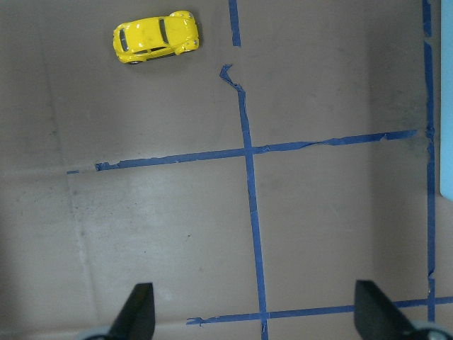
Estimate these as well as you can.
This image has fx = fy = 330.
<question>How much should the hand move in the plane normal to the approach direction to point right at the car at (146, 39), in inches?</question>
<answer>You'd move 4 in to the left and 8 in up.</answer>
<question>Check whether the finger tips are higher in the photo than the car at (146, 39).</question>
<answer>No.</answer>
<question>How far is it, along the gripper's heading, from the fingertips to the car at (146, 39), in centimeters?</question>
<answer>The car at (146, 39): 24 cm.</answer>
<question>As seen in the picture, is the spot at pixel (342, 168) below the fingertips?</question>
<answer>No.</answer>
